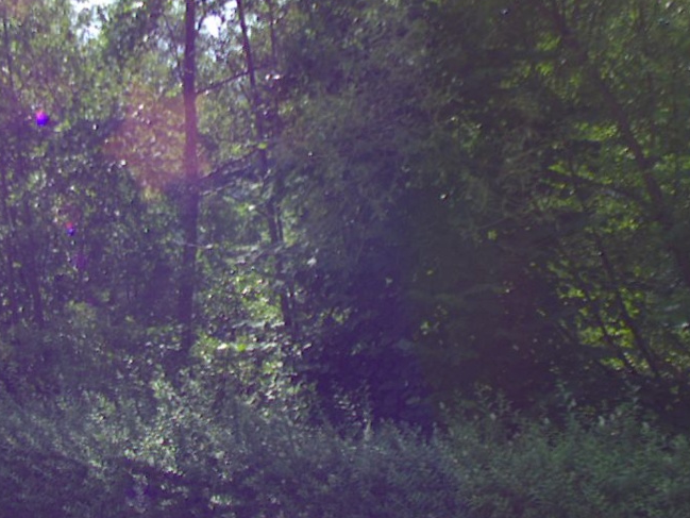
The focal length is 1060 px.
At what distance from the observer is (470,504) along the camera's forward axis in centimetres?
628

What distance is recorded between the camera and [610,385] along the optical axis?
9.50 meters

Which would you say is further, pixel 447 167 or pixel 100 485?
pixel 447 167

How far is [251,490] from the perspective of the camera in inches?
272

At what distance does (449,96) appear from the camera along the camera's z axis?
28.6 feet

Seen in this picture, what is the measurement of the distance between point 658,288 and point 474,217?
14.3ft

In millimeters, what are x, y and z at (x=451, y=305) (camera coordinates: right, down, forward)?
(750, 347, 8270)

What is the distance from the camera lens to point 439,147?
27.8 ft

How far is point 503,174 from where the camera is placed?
354 inches

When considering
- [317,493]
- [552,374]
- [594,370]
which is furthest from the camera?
[594,370]

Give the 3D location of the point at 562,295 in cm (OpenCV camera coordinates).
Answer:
(177, 32, 970)

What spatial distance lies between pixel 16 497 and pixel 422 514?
3.44m

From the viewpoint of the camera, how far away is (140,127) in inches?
397

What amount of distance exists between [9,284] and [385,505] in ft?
33.1

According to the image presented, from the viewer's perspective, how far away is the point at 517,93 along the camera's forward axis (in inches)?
352

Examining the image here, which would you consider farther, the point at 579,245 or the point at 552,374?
the point at 552,374

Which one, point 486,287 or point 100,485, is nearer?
point 100,485

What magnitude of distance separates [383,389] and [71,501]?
2.92m

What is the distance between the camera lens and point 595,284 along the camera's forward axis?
33.1 feet

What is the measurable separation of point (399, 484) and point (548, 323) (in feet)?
8.33

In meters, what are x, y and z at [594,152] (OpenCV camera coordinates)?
(2.02, -0.85, 9.79)

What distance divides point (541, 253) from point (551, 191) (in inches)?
19.7

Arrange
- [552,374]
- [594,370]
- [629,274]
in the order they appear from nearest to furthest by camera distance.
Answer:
[552,374], [594,370], [629,274]
